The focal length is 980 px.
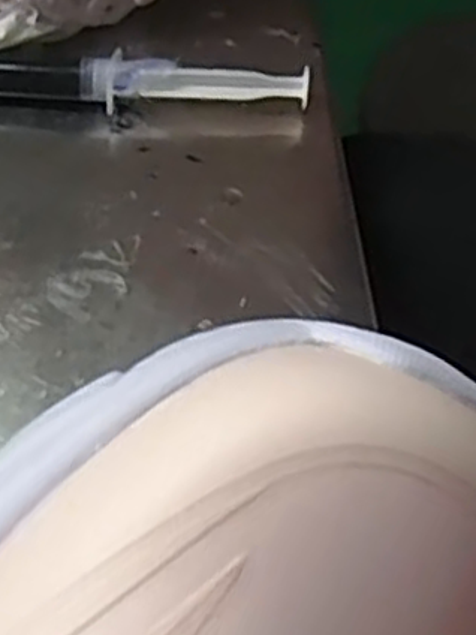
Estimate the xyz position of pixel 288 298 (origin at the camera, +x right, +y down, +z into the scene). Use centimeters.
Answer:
(1.7, -0.7, 33.4)

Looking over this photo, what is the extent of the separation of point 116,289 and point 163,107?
0.09 meters

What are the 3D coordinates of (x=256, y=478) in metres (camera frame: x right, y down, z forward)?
(0.002, 0.019, 0.118)

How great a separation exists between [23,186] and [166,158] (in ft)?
0.18

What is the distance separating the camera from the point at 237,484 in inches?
4.64

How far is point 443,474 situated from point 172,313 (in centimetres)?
21.1

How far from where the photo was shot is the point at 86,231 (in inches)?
13.64

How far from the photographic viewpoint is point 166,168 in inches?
14.35

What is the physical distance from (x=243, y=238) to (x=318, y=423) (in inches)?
9.07

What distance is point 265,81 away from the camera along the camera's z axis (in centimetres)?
37.5

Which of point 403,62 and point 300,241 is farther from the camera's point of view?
point 403,62

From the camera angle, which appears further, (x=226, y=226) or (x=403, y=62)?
(x=403, y=62)

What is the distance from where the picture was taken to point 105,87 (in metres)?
0.37

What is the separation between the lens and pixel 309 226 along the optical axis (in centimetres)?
35.2

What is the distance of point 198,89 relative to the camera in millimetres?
373

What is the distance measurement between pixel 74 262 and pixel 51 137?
0.224ft

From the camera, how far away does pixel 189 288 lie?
1.098 ft

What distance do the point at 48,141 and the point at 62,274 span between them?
0.07 metres

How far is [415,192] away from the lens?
132.8 cm

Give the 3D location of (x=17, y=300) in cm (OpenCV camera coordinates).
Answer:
(-7.5, -0.6, 32.8)
